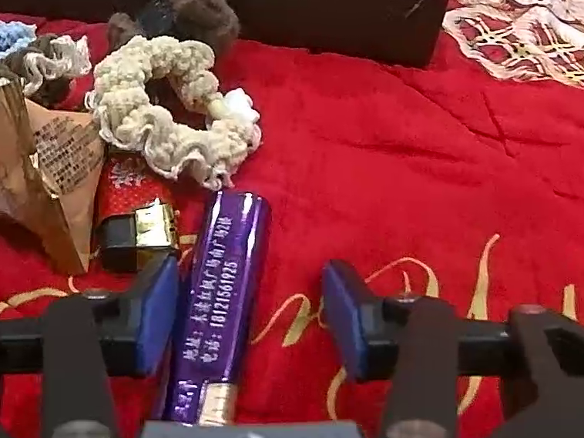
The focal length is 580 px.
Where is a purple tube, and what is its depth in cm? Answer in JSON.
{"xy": [219, 305], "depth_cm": 15.1}
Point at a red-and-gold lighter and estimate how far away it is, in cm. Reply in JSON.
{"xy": [135, 221], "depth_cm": 17.1}
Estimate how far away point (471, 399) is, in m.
0.133
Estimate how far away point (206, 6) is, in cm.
22.3
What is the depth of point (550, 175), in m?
0.210
